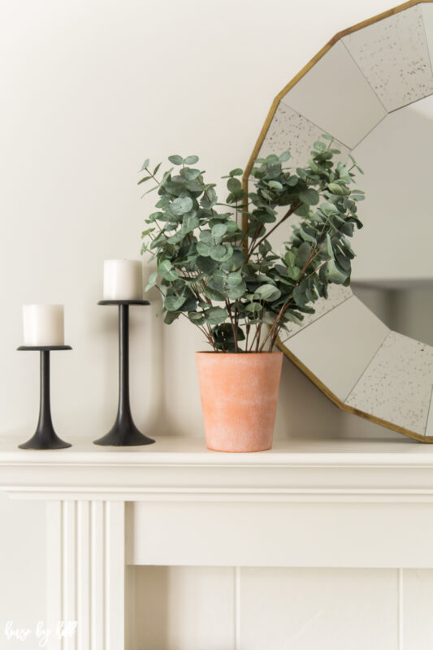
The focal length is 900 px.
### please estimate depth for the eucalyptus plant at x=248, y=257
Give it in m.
1.532 metres.

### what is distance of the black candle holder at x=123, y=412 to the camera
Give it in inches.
62.9 inches.

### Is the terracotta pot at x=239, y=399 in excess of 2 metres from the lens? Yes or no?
No.

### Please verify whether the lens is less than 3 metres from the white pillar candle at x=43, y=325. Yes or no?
Yes.

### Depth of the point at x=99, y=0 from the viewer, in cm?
170.0 centimetres.

